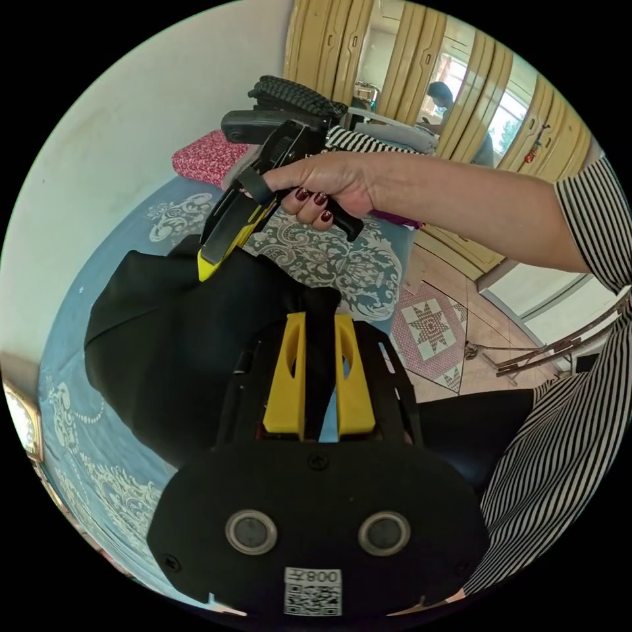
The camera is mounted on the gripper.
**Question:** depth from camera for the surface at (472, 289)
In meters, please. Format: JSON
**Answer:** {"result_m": 1.408}

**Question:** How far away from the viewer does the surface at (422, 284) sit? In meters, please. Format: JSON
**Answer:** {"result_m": 1.305}

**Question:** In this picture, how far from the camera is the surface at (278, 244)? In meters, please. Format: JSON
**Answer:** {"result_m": 0.467}

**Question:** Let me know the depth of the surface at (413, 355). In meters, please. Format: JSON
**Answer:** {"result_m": 1.083}

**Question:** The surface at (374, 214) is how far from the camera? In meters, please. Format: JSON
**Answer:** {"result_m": 0.547}

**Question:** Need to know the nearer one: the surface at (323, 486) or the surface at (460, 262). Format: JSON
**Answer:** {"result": "surface at (323, 486)"}

